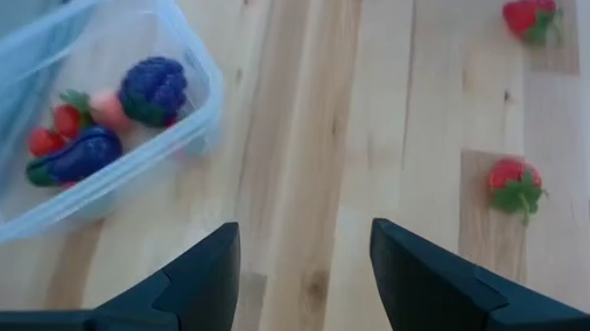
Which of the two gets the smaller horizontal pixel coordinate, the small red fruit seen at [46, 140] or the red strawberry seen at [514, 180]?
The small red fruit
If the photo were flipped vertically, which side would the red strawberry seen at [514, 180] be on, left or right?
Right
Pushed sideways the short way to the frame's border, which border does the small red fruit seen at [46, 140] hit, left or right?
Left
